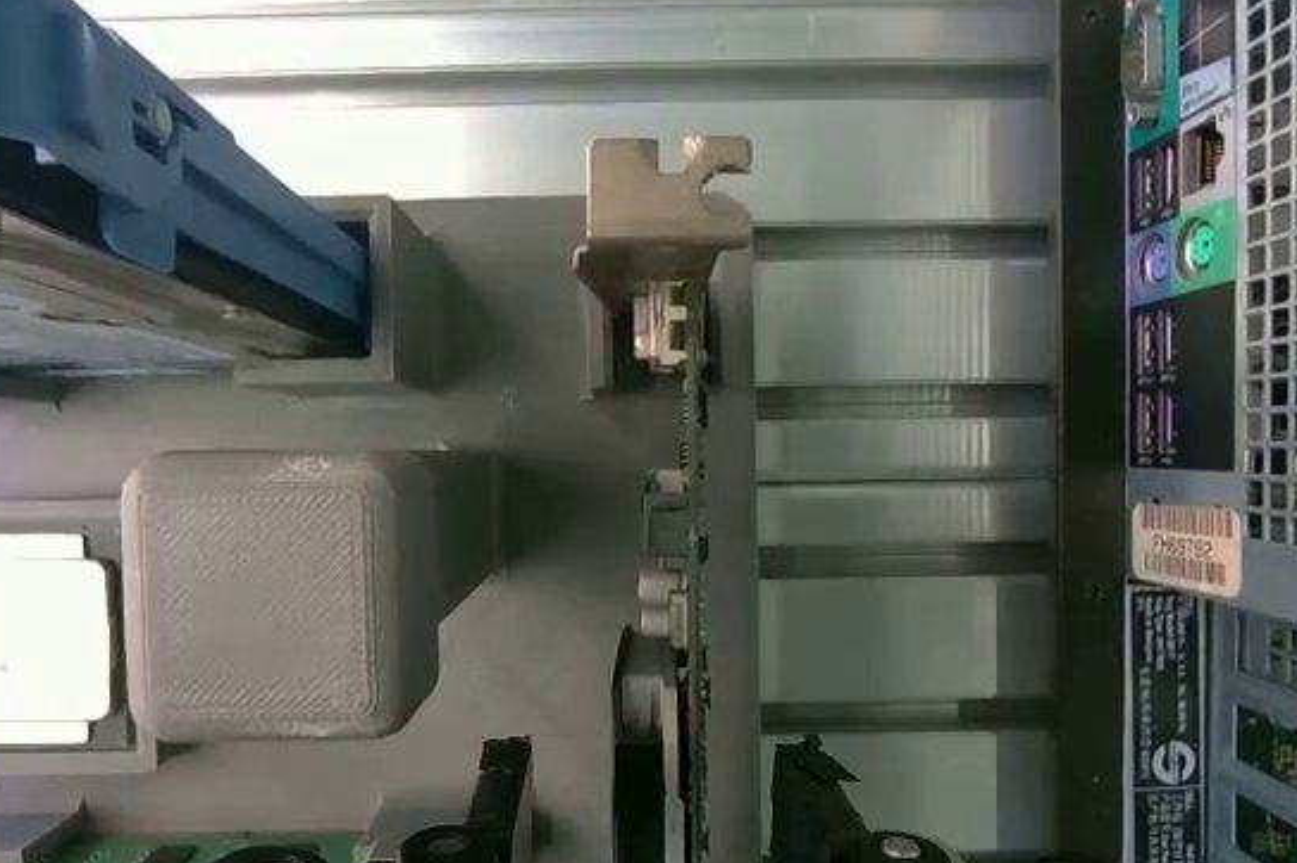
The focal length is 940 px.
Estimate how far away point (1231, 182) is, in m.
0.178
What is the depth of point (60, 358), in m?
0.191
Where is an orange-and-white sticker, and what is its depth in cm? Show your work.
Position in the image: (1186, 547)
Endpoints: (1184, 590), (1189, 504)
Apparent span = √((1189 − 1184)² + (590 − 504)²) = 86 px
Physical span ≈ 1.8 cm
Distance from the camera = focal length × physical span / apparent span = 940 × 1.8 / 86 = 19.7 cm
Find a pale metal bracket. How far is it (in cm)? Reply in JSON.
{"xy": [659, 191], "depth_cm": 10.9}
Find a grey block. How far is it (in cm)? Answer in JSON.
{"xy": [246, 592], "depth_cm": 9.0}
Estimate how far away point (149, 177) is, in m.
0.103
